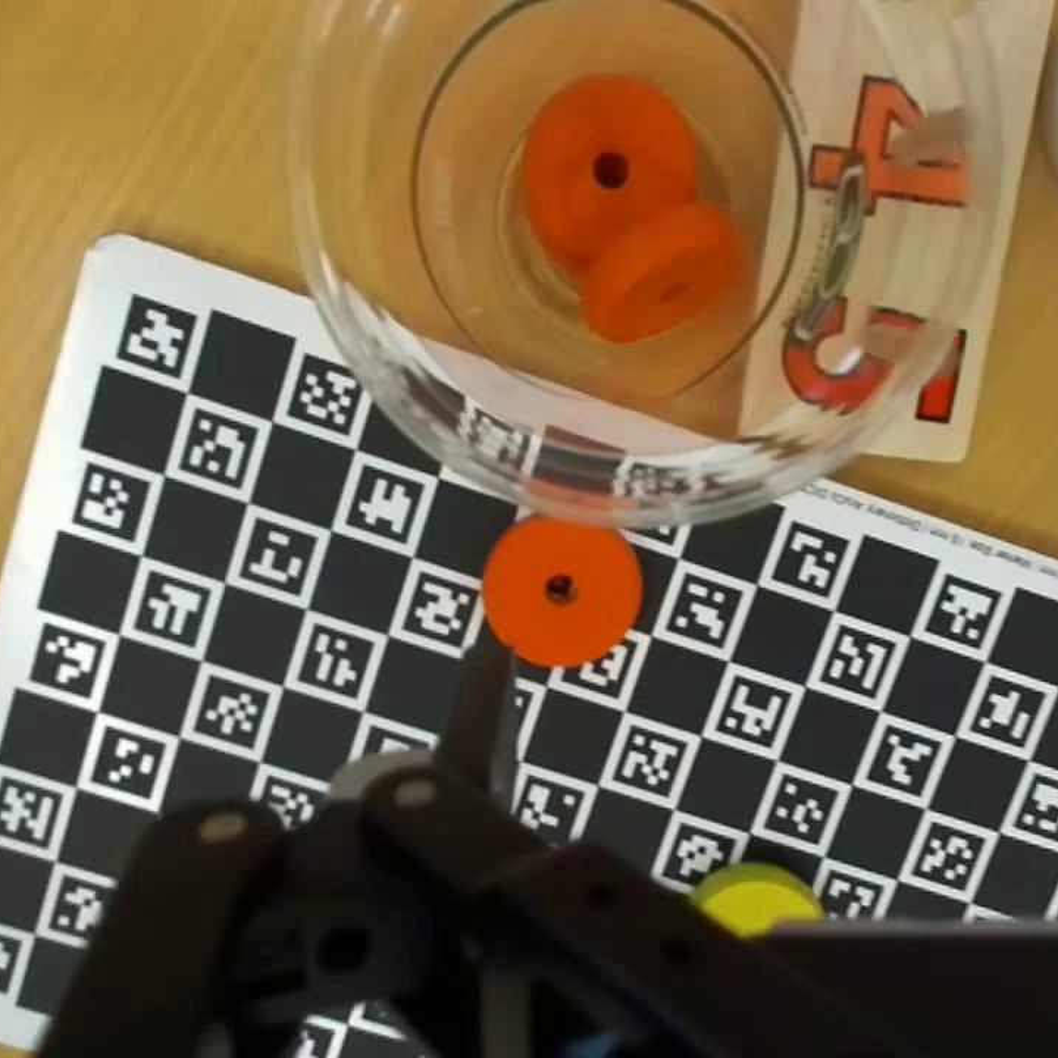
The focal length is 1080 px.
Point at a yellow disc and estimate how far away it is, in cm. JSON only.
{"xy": [754, 898], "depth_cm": 25.9}
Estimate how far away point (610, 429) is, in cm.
25.0
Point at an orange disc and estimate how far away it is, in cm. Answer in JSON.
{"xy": [565, 567], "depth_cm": 24.5}
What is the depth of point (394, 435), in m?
0.25
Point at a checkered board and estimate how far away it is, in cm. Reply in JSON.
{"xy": [826, 725], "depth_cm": 26.4}
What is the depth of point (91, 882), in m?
0.26
